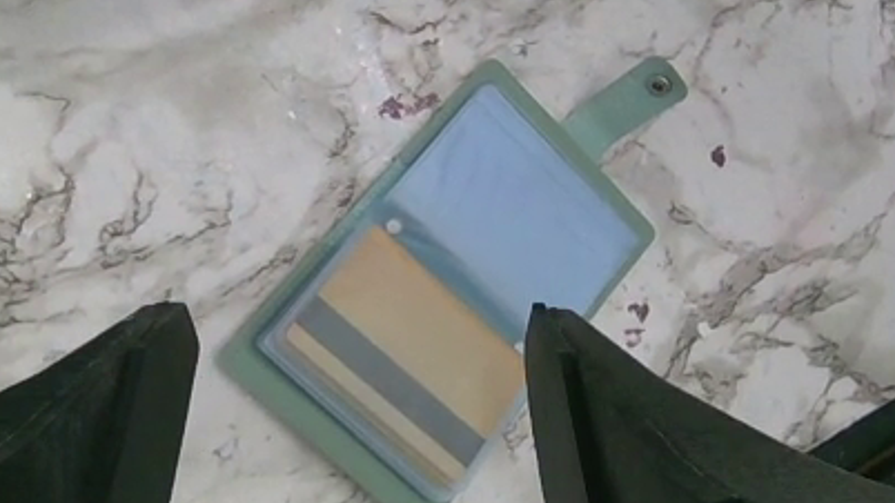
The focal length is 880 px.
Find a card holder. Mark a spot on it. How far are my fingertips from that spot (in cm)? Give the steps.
Where the fingertips would meet: pixel (357, 328), depth ≈ 14.9 cm
Card holder: pixel (544, 194), depth ≈ 34.6 cm
Ahead = object depth - fingertip depth = 34.6 - 14.9 = 19.7 cm
Right of the fingertips ≈ 6.5 cm
Down from the fingertips ≈ -2.8 cm
Distance = sqrt(ahead^2 + right^2 + down^2) = sqrt(19.7^2 + 6.5^2 + (-2.8)^2) = 20.9 cm
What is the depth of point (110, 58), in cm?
31.0
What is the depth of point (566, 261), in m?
0.35
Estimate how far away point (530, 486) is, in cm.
35.1
